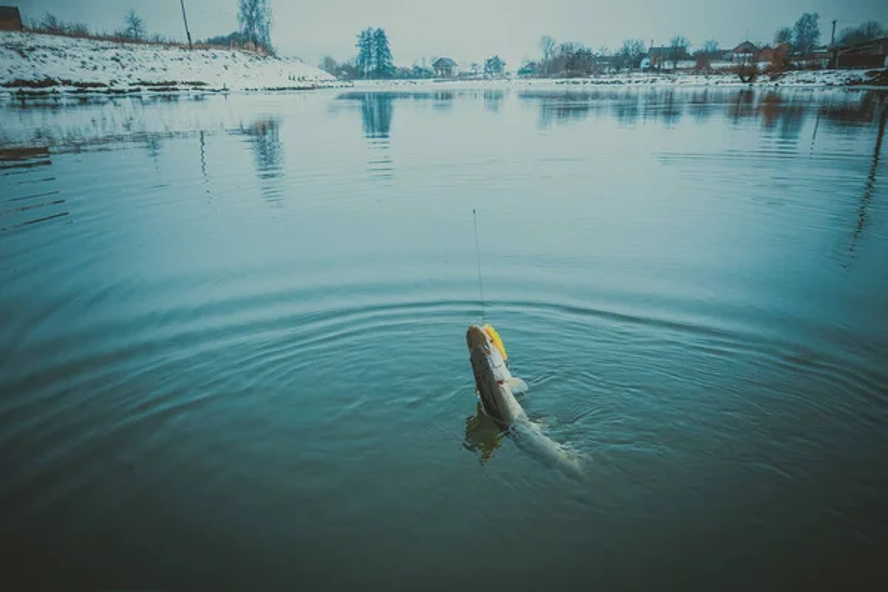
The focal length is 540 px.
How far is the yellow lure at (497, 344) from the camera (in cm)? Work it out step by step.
Edge pixels: (486, 323), (508, 360)
Real size ≈ 38.4 cm
Apparent size = √((508 - 486)² + (360 - 323)²) = 43 px
Depth = focal length × real size / apparent size = 540 × 38.4 / 43 = 482.2 cm
